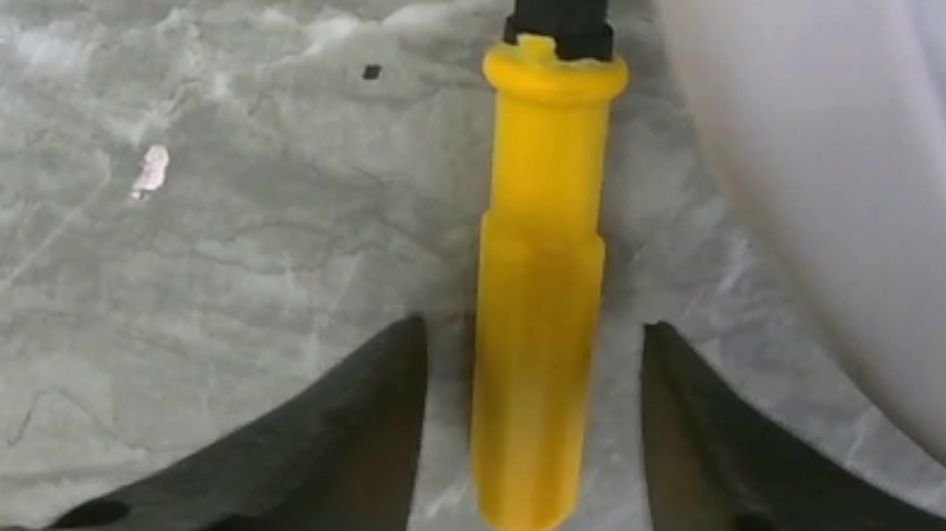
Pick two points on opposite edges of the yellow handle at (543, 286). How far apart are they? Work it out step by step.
Physical size ≈ 1.7 cm
Edge pixels: (482, 284), (599, 288)
Size in pixels = √((599 - 482)² + (288 - 284)²) = 117 px
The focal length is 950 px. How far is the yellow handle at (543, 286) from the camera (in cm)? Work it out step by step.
Distance = focal length · physical size / size in pixels = 950 · 1.7 / 117 = 13.8 cm
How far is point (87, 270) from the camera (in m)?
0.14
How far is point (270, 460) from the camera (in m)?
0.09
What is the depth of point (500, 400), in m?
0.14
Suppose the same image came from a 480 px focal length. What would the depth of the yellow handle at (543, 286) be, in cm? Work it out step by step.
Distance = focal length · physical size / size in pixels = 480 · 1.7 / 117 = 7.0 cm
